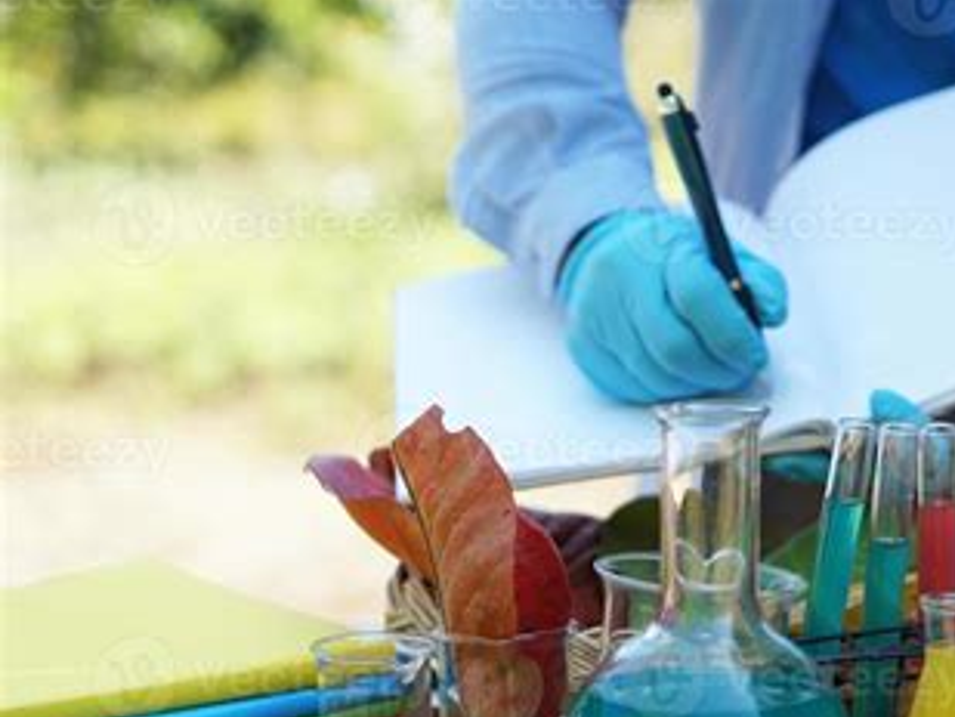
- camera-to-test tube with green liquid located at (885,601) distance: 4.6 ft.
- the white notebook located at (873,273) observed depth: 5.5 ft.
- measured depth of the glass beaker located at (709,706): 4.1 ft.
- viewer distance to the black pen: 5.2 ft.
- estimated depth of point (224,632): 5.2 ft.
